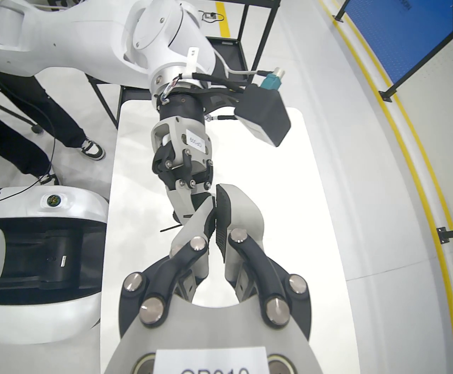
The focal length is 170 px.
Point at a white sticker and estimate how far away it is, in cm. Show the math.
Pixel: (192, 55)
Opposite edges: (190, 72), (193, 47)
Size in the image = √((193 − 190)² + (72 − 47)²) = 25 px
Physical size ≈ 2.7 cm
Depth = focal length × physical size ÷ size in the image = 170 × 2.7 ÷ 25 = 18.4 cm
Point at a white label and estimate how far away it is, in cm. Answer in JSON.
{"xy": [231, 360], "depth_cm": 4.7}
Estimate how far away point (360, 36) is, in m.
1.637
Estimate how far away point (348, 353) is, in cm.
36.9
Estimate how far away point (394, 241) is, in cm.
106.5
